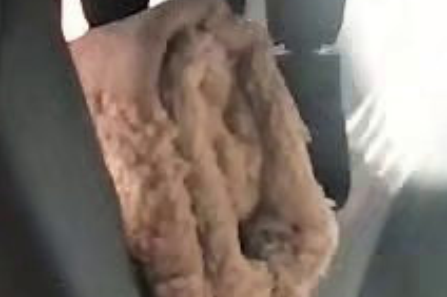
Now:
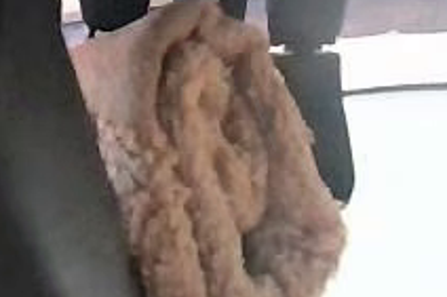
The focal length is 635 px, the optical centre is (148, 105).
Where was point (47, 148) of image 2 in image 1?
on the gripper
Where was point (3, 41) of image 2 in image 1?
on the gripper
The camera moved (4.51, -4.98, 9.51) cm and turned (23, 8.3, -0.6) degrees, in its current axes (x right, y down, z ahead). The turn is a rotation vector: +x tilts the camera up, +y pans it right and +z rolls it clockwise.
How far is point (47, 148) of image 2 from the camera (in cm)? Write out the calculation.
Match in image 1: it moves with the camera, so can't triangulate
Depth by eye: about 8.5 cm
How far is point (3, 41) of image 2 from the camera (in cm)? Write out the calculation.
Match in image 1: it moves with the camera, so can't triangulate
Depth by eye: about 7.5 cm
